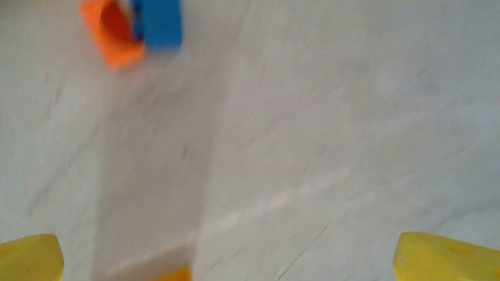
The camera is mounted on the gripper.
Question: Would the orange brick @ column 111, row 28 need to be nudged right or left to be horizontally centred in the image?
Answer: right

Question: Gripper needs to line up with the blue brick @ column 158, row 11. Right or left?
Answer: left

